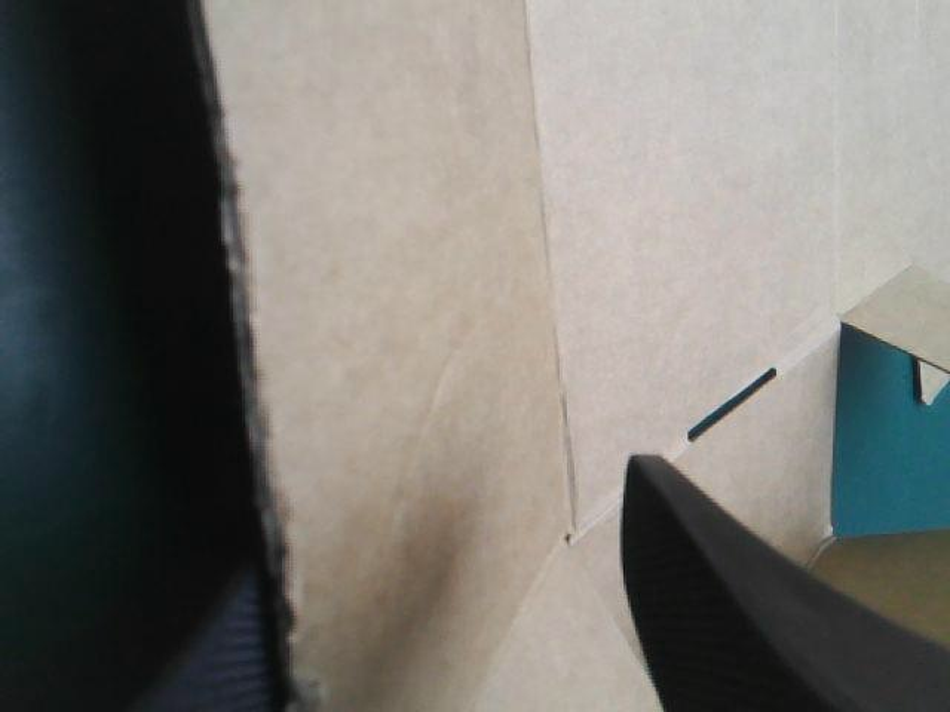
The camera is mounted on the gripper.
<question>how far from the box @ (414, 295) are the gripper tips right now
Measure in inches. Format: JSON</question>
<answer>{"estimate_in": 1.5}</answer>
